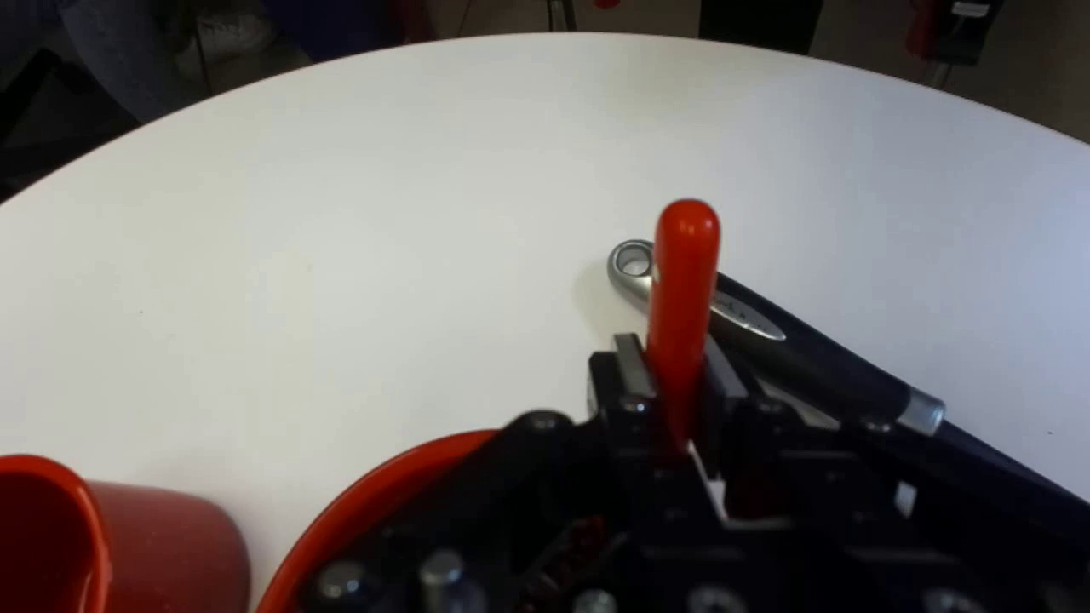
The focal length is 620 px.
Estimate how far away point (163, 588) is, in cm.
20.3
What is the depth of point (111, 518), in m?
0.20
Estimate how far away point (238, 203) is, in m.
0.33
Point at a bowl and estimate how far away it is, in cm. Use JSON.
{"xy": [400, 482], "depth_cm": 18.2}
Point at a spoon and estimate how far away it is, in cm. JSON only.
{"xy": [685, 272], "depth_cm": 13.8}
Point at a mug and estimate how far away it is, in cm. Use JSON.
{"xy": [174, 537], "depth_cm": 22.2}
